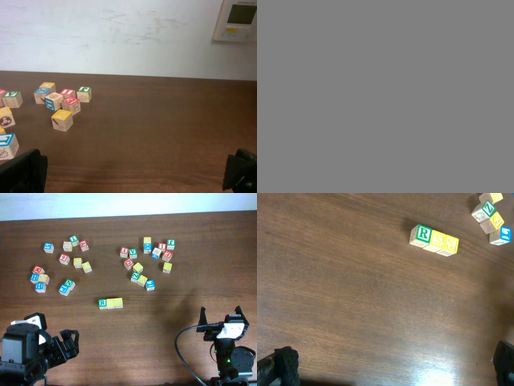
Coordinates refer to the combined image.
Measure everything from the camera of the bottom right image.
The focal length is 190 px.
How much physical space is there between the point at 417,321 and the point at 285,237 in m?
0.279

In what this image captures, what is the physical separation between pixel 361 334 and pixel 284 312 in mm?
132

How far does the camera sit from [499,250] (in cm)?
43.5

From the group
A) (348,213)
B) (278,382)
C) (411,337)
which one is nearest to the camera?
(278,382)

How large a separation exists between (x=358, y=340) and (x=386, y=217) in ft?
0.773

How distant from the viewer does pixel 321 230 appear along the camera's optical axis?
32.6 cm

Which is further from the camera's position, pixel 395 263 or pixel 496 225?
pixel 496 225

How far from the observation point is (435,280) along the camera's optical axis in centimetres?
38.4

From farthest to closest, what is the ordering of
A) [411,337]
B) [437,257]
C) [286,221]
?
1. [437,257]
2. [411,337]
3. [286,221]

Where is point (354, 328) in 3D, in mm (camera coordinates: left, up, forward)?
(55, -69, 333)

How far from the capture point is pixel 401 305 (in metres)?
0.360

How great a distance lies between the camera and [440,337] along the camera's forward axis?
380 mm

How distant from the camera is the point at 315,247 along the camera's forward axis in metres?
0.322

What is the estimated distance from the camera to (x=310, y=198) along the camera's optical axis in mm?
323

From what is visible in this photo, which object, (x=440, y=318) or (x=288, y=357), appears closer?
(x=288, y=357)

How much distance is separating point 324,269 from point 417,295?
0.591ft

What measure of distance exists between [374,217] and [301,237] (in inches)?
5.32

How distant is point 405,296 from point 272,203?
10.92 inches

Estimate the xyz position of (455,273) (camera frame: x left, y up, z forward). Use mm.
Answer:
(-150, 34, 398)

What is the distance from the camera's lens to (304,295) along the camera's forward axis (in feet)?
1.028

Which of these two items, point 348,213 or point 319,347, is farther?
point 348,213

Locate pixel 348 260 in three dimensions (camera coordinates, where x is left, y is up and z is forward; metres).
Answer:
(0.066, 0.051, 0.336)

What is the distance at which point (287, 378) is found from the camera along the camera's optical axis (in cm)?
8.5
